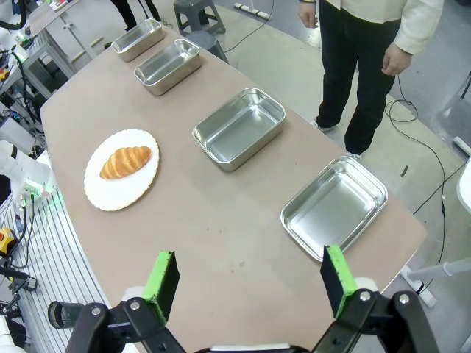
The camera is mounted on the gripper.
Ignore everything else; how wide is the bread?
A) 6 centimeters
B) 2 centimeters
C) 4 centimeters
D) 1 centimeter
A
